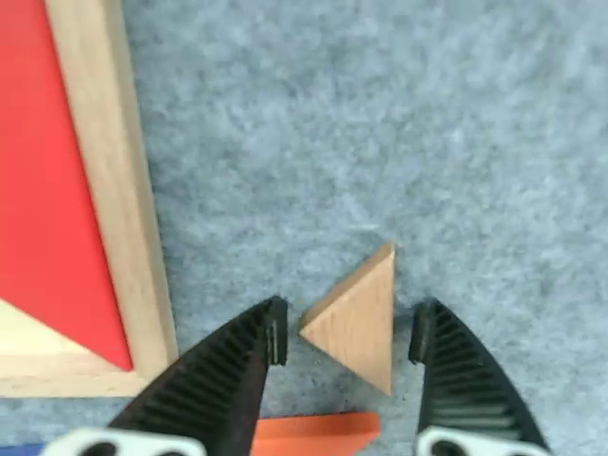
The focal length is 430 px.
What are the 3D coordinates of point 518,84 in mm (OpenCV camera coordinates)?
(43, -30, 90)

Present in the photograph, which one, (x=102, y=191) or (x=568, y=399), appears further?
(x=568, y=399)

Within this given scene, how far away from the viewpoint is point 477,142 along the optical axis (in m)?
0.096

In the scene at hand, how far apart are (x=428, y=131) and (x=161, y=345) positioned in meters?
0.084

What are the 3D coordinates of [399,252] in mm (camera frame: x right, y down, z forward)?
(22, 6, 110)

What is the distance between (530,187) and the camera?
0.336 feet

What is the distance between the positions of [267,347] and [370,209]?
0.043 meters

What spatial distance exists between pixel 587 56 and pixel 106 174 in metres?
0.101

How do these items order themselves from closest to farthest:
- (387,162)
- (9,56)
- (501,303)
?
(9,56) < (387,162) < (501,303)

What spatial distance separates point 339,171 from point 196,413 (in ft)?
0.191

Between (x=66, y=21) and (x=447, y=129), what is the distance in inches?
2.98

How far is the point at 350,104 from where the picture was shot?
0.091 m

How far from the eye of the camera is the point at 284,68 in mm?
87

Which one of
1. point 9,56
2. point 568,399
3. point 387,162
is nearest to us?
point 9,56

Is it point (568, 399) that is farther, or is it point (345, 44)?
point (568, 399)

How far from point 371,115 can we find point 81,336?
0.089 metres

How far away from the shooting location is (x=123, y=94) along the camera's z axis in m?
0.080

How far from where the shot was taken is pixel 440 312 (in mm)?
112

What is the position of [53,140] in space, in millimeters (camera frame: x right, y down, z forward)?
(-50, -17, 83)

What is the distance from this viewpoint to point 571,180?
10.2 cm

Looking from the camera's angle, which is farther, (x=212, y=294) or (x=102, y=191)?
(x=212, y=294)

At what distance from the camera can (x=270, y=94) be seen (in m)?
0.089

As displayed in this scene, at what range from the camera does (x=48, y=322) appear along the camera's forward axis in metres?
0.104
